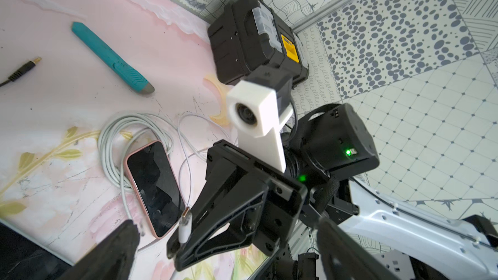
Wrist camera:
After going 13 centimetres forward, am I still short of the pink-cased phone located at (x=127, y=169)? yes
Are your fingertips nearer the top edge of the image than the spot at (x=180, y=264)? Yes.
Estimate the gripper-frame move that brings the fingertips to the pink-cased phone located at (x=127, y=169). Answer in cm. You'd move 15.6 centimetres to the left, 10.6 centimetres down and 16.9 centimetres forward.
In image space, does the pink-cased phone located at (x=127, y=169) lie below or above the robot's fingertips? The pink-cased phone located at (x=127, y=169) appears above the robot's fingertips in the image.
